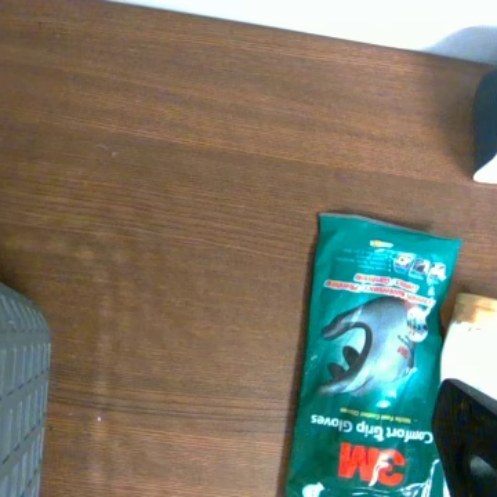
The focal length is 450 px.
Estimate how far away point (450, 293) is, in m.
0.459
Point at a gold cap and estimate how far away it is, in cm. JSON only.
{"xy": [485, 311], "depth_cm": 41.2}
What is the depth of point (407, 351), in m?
0.420
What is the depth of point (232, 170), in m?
0.462
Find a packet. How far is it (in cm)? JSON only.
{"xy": [362, 450], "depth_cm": 40.4}
